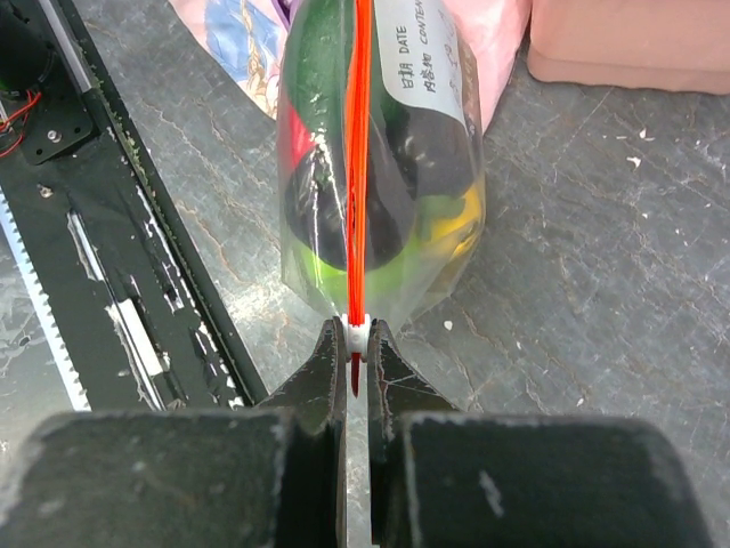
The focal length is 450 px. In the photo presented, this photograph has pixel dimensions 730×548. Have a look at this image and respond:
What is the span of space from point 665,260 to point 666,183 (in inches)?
2.52

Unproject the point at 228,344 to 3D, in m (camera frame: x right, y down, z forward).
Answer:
(-0.112, 0.056, 0.364)

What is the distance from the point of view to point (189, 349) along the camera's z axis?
365 millimetres

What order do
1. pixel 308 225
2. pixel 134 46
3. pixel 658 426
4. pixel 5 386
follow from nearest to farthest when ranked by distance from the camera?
pixel 308 225
pixel 658 426
pixel 5 386
pixel 134 46

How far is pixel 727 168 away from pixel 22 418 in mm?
607

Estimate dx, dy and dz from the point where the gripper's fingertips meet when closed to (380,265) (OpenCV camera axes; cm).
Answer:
(0.9, -2.1, 4.6)

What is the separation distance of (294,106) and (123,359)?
0.277 metres

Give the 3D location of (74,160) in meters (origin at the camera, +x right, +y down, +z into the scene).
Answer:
(-0.269, -0.107, 0.408)

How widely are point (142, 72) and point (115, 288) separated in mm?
209

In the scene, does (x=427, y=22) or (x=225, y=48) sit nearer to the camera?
(x=427, y=22)

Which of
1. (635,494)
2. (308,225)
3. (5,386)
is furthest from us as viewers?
(5,386)

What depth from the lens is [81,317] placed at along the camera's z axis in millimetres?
376

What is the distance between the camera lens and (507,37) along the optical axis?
0.350 metres

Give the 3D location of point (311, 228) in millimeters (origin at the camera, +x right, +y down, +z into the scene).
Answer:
(-23, -20, 194)

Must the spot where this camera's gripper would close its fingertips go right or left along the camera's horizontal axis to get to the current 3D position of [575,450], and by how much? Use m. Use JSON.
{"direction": "right", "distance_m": 0.017}

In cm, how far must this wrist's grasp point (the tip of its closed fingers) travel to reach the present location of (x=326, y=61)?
11.7

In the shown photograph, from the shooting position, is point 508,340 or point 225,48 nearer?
point 508,340

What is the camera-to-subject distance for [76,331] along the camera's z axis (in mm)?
374

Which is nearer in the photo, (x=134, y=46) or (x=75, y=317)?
(x=75, y=317)

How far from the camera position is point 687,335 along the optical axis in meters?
0.329

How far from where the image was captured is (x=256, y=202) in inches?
15.12

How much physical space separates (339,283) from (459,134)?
0.103 m

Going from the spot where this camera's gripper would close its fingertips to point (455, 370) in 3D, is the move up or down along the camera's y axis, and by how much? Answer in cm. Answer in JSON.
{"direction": "down", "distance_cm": 5.6}

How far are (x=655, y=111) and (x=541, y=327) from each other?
206 mm

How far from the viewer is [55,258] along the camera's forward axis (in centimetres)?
38.9

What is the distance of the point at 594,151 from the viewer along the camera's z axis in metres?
0.363

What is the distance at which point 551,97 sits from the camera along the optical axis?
376mm
